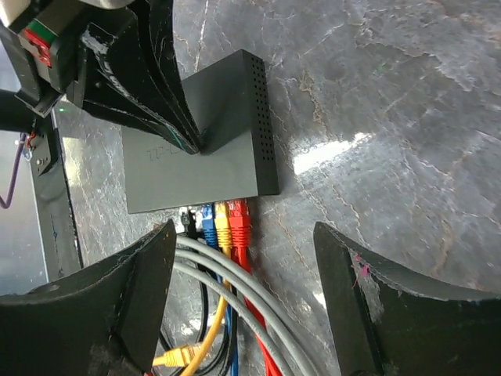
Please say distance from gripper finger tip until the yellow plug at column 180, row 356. about 14.3 cm
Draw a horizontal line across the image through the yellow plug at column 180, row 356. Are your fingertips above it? yes
